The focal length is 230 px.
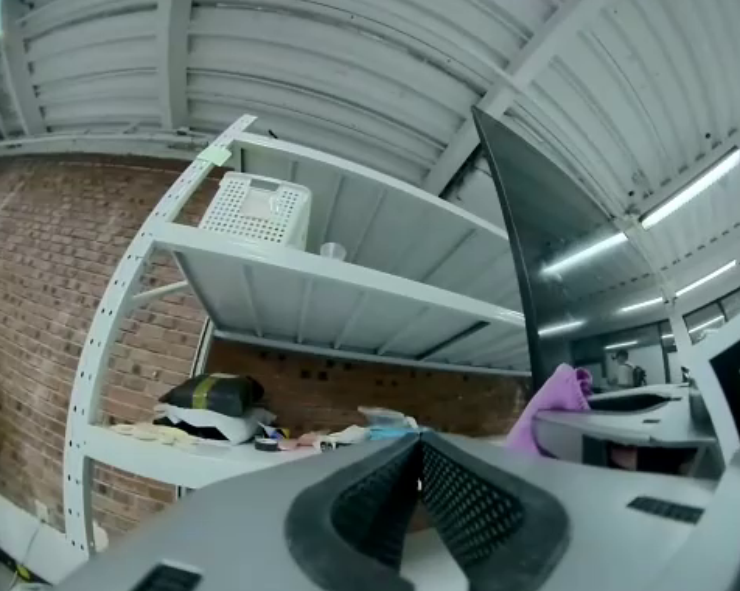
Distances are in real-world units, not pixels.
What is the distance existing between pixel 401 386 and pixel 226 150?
1156mm

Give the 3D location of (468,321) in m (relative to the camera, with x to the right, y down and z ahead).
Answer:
(0.321, 0.081, 0.718)

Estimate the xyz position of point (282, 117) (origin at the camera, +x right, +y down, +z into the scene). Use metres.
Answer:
(-0.640, -1.224, 1.440)

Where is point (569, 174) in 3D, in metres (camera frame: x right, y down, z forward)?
(1.582, -1.064, 1.425)

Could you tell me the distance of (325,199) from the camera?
2.837ft

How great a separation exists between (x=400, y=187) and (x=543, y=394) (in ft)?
2.531

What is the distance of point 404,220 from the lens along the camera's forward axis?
90.6 cm

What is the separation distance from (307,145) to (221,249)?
155.3 centimetres

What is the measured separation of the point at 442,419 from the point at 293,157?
129.7cm

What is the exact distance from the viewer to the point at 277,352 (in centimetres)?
99.4

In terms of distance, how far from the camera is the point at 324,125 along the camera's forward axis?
1484mm

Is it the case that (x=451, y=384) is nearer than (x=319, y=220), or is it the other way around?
(x=319, y=220)

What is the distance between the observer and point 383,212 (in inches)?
34.79

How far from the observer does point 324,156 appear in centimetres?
70.9

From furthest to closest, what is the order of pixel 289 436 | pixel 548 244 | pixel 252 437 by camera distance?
pixel 289 436, pixel 252 437, pixel 548 244

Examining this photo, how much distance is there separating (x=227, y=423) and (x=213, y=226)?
464 mm

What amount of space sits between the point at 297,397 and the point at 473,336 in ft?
2.474

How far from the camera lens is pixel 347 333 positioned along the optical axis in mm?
875

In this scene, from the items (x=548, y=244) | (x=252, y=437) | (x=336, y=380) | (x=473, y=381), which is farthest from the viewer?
(x=473, y=381)

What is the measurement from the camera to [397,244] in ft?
3.383

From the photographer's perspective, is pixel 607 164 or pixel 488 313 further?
pixel 607 164

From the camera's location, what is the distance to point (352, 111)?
1386 millimetres

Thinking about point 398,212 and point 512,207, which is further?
point 398,212
